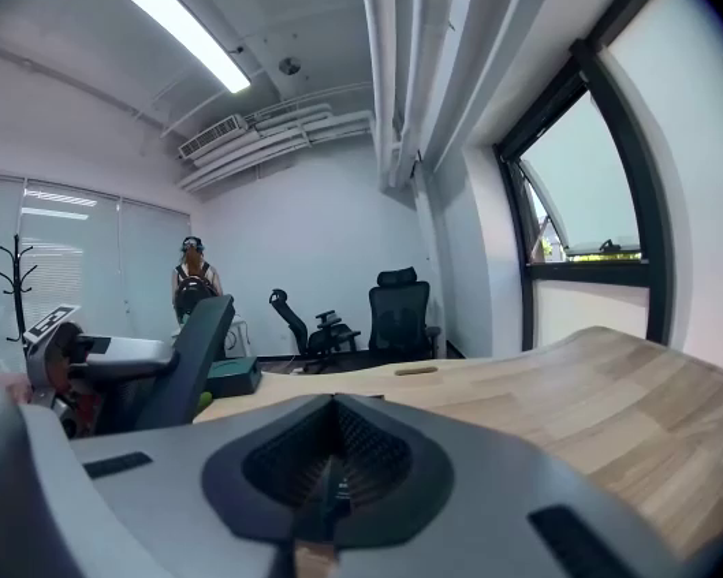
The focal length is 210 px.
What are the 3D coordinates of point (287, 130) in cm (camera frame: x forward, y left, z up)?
(185.2, 76.0, 175.9)

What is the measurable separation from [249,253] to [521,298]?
286.7 centimetres

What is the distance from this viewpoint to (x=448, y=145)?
1380mm

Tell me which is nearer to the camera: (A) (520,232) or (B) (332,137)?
(A) (520,232)

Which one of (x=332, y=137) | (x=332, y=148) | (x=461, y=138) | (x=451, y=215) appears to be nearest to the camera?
(x=461, y=138)

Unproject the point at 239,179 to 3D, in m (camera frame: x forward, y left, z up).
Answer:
(2.422, 1.683, 1.581)

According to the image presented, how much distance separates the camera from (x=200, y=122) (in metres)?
1.751

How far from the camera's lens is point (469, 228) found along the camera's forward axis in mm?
1419

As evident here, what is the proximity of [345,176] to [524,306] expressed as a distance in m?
2.227

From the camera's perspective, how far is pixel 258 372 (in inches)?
22.52

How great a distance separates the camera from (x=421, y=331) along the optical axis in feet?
4.841

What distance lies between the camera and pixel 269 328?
97.85 inches

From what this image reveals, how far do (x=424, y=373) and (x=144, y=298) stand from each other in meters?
2.756

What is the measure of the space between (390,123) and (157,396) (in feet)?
5.277

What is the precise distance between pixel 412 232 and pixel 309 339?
165.2 centimetres

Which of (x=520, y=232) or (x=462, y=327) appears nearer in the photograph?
(x=520, y=232)

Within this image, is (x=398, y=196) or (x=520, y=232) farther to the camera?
(x=398, y=196)

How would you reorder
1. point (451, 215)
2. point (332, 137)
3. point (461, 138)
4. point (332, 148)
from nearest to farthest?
point (461, 138), point (451, 215), point (332, 137), point (332, 148)

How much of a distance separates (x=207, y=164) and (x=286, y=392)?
298.4cm

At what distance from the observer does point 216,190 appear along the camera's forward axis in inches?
96.57

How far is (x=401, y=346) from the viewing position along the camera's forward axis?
154.8cm

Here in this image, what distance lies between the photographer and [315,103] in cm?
187.5

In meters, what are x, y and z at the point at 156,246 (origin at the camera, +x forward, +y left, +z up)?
(1.761, 2.454, 0.541)
